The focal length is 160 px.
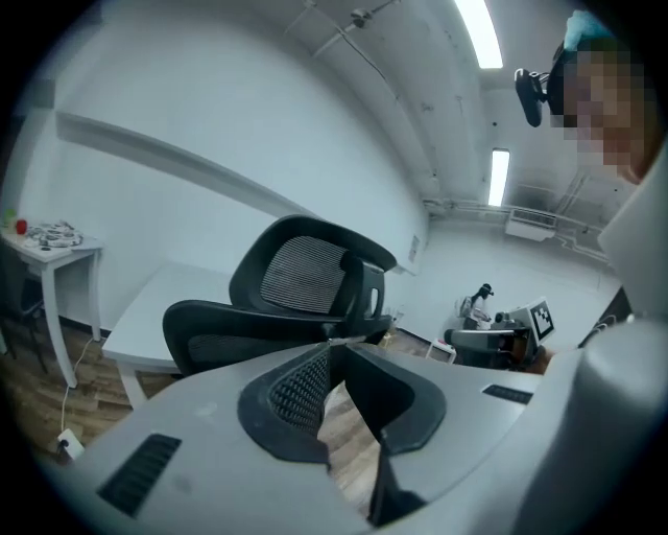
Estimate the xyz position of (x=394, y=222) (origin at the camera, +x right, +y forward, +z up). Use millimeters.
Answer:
(893, 2313, 690)

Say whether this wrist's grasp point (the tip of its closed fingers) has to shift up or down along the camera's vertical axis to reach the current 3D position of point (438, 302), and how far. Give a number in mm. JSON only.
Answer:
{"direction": "down", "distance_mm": 725}

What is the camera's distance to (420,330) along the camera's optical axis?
313.4 cm

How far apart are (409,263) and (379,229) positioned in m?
1.388

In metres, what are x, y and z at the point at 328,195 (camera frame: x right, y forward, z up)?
(-0.077, 1.440, 0.681)

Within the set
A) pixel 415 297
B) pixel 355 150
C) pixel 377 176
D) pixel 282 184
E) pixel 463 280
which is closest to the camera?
pixel 282 184

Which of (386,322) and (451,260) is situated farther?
(451,260)

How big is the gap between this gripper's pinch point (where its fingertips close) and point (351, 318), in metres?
0.122

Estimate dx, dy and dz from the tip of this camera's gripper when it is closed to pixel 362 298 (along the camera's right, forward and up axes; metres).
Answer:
(0.031, 0.119, 0.006)

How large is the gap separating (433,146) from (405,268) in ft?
7.114

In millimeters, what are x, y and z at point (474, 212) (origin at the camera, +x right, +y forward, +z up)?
(2945, 2636, 1153)

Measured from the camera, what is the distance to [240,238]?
111.0 cm

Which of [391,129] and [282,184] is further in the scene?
[391,129]

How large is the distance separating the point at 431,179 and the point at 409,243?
48.34 inches

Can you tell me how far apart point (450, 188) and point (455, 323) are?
269.6 centimetres

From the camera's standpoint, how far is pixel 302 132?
3.574ft

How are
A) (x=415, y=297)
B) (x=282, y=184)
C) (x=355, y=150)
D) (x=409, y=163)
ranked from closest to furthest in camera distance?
1. (x=282, y=184)
2. (x=355, y=150)
3. (x=409, y=163)
4. (x=415, y=297)

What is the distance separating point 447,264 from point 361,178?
2749 mm

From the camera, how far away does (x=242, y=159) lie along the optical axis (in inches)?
34.64

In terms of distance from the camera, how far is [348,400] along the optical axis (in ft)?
3.695

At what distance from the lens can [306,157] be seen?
46.87 inches

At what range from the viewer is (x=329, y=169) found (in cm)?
137.2

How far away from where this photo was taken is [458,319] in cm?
266.7

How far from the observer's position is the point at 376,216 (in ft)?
6.562

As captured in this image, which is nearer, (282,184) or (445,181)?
(282,184)

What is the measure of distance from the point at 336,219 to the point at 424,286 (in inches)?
110.49

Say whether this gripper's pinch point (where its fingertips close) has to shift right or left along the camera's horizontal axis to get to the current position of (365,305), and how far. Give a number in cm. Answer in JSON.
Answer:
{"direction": "right", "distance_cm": 3.7}
